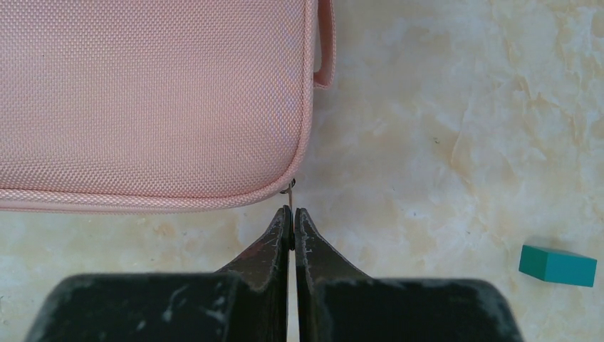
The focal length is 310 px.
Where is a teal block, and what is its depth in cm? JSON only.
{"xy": [554, 265], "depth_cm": 25.6}
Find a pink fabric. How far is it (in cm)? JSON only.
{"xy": [156, 89], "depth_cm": 12.2}
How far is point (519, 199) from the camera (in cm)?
27.7
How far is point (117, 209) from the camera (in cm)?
12.0
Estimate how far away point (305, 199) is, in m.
0.25
